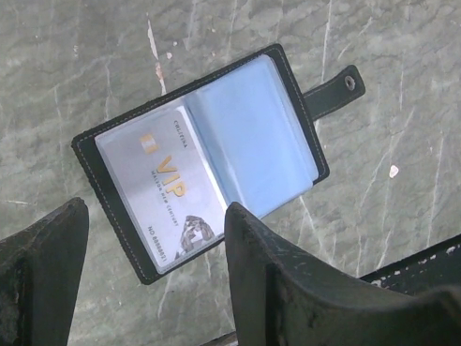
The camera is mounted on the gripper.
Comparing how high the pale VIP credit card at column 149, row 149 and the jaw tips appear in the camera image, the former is higher.
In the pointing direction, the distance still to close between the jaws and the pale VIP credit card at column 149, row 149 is 8.2 cm.
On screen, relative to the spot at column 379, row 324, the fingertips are higher.
